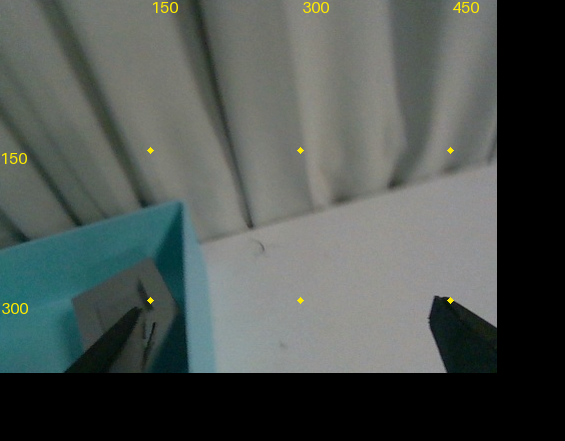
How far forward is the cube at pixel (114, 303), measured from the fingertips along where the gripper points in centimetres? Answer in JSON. {"value_cm": 21.7}
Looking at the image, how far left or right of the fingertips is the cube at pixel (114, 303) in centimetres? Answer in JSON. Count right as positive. {"right_cm": -12.9}
